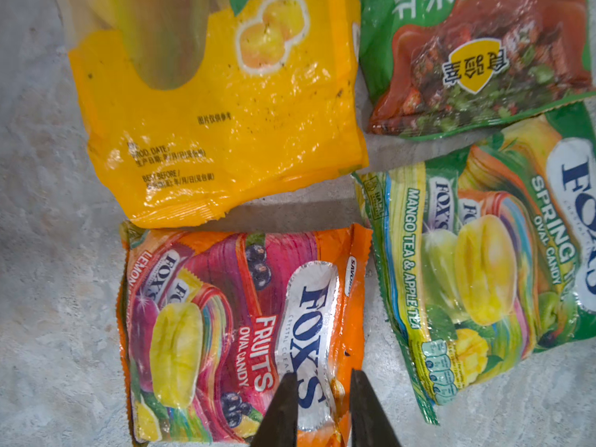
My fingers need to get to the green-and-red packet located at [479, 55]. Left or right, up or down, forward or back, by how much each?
0.086 metres right / 0.104 metres up / 0.105 metres forward.
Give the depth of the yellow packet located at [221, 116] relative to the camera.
0.126 metres.
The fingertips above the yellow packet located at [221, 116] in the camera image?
No.
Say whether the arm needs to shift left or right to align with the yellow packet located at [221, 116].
Left.
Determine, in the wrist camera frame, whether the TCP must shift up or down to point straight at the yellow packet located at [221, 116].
Up.
